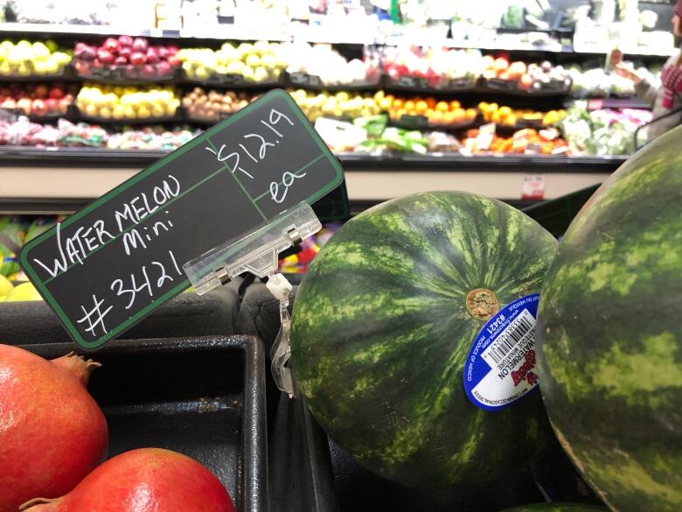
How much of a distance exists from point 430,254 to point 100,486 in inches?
14.5

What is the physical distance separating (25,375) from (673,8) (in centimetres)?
432

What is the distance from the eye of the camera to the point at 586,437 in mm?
374

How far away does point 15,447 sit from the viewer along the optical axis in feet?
1.57

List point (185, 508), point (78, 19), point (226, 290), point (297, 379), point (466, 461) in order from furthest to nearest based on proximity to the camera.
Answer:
point (78, 19), point (226, 290), point (297, 379), point (466, 461), point (185, 508)

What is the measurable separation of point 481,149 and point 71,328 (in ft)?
9.26

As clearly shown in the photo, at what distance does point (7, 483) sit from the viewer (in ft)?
1.56

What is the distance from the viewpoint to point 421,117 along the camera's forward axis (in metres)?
3.18

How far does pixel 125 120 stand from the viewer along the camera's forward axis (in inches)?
122

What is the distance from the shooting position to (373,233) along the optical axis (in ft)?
1.96

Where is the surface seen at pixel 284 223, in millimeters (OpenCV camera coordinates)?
(-74, -42, 711)

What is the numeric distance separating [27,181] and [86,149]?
317 millimetres

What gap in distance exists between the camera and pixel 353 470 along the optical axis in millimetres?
680

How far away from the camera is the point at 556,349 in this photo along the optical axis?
1.30 feet

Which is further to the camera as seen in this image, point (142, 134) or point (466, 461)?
point (142, 134)

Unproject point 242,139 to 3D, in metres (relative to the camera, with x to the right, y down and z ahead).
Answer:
(-0.13, -0.15, 0.72)

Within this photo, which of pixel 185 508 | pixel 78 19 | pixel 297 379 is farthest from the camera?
pixel 78 19

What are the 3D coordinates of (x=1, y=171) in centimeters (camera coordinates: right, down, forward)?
(-164, -40, 261)

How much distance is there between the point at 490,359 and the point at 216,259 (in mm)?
364

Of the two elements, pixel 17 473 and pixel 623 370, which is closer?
pixel 623 370

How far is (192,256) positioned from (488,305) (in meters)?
0.38

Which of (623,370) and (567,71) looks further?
(567,71)

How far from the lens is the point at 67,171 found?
2.65 metres
